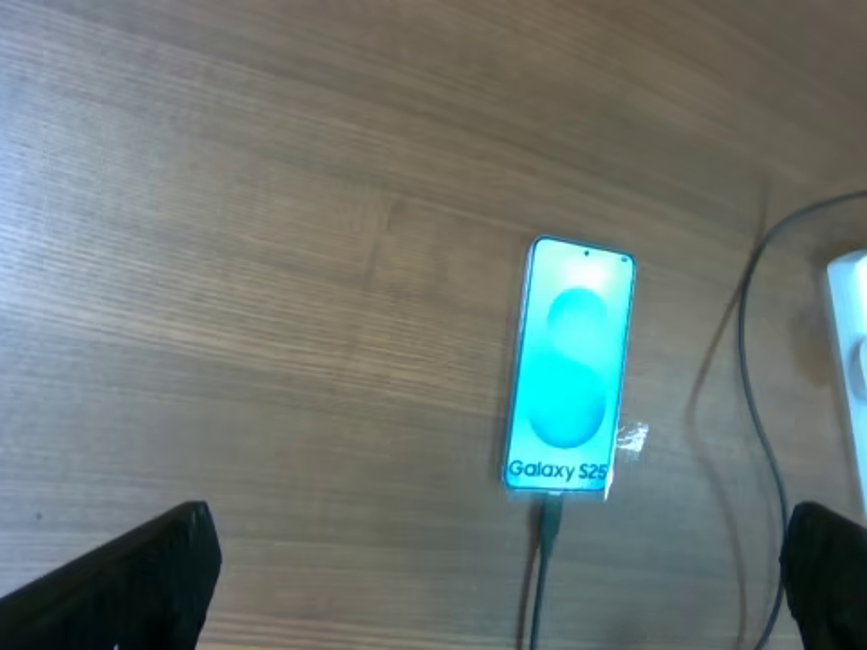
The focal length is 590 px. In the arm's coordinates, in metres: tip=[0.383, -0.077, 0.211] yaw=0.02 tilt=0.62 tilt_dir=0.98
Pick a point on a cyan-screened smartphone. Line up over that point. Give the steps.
Cyan-screened smartphone: at (580, 277)
Spot straight below the gripper: (339, 406)
Error right in the picture ≈ 0.135 m
Error up in the picture ≈ 0.073 m
Picture right, in the arm's axes = (cos(yaw), sin(yaw)) = (cos(0.02), sin(0.02)) = (1.000, 0.020)
Picture up, in the arm's axes = (-sin(yaw), cos(yaw)) = (-0.020, 1.000)
Move = error right × picture right + error up × picture up = 0.135 × (1.000, 0.020) + 0.073 × (-0.020, 1.000) = (0.134, 0.076) m
Target = tip + move = (0.383, -0.077) + (0.134, 0.076) = (0.517, -0.001) m
Length of the move = √(0.134² + 0.076²) = 0.154 m
Lined up before moving (within 0.02 m)? 0.154 ≥ 0.02, so no
